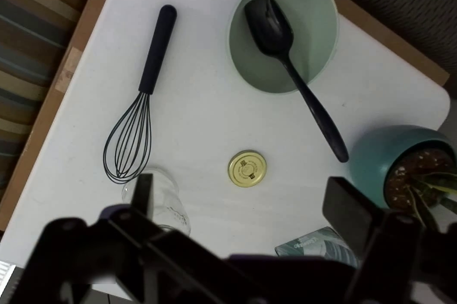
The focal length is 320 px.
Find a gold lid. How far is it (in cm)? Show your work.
Location: (246, 164)
Edge pixels: (228, 168), (266, 168)
Apparent span = 266 - 228 = 38 px
Real span ≈ 6.4 cm
Distance from the camera = focal length * real span / apparent span = 320 * 6.4 / 38 = 53.9 cm
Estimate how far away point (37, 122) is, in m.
0.500
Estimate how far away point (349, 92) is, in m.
0.528
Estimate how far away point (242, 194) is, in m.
0.556
